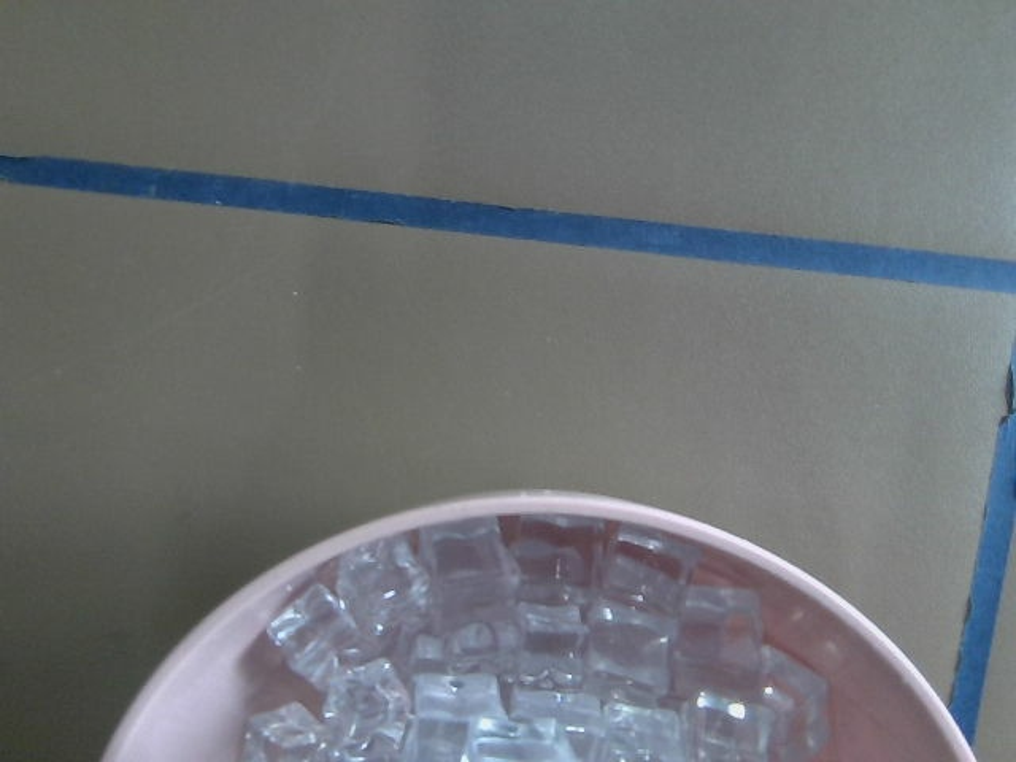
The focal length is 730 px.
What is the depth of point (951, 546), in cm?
24.3
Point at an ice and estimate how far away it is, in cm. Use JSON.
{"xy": [551, 654], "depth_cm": 19.7}
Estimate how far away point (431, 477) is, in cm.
24.7
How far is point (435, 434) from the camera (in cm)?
24.6
